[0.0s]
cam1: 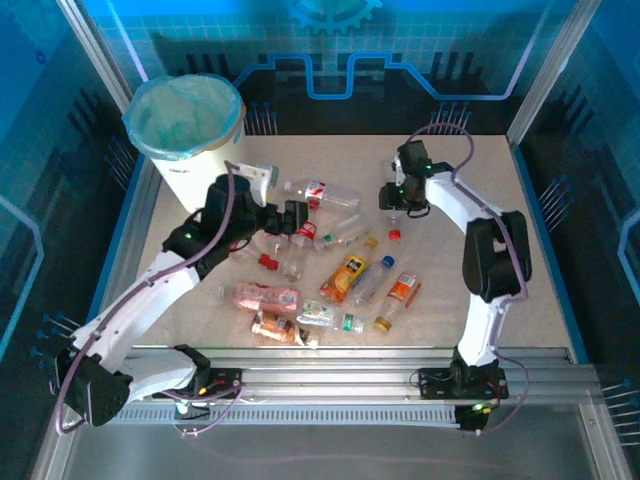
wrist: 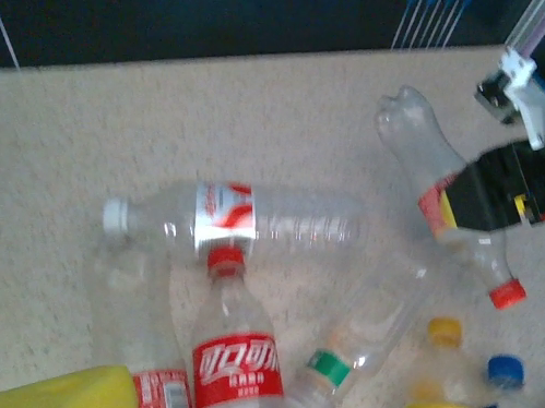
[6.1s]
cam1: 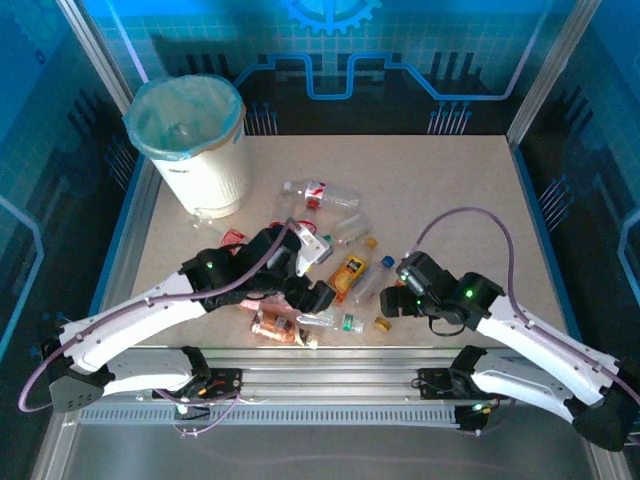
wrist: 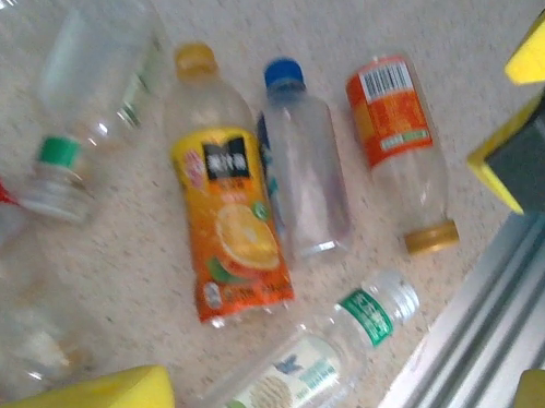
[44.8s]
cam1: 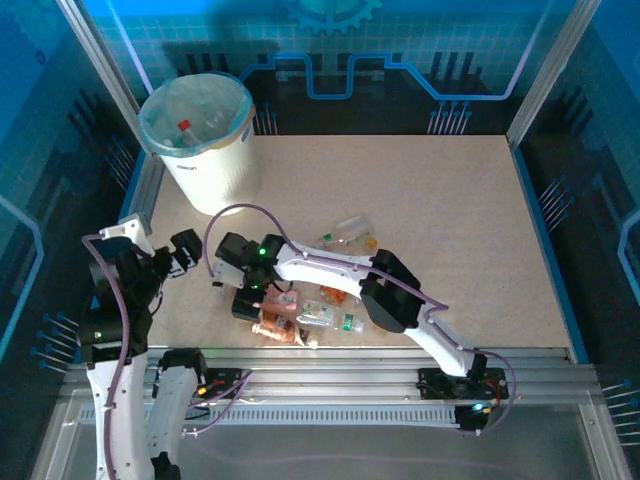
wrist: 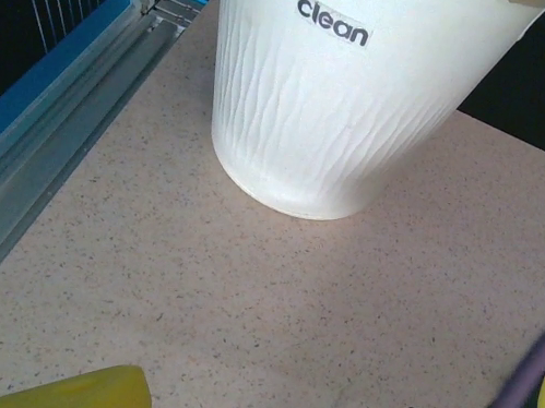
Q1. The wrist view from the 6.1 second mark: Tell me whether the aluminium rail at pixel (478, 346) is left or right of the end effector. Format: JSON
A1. {"value": "right"}

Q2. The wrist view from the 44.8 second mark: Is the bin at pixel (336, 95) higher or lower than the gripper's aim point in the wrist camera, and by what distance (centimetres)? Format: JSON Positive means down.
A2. {"down_cm": -2.3}

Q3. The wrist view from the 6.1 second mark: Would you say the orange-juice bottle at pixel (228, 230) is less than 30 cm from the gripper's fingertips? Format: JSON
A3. {"value": true}

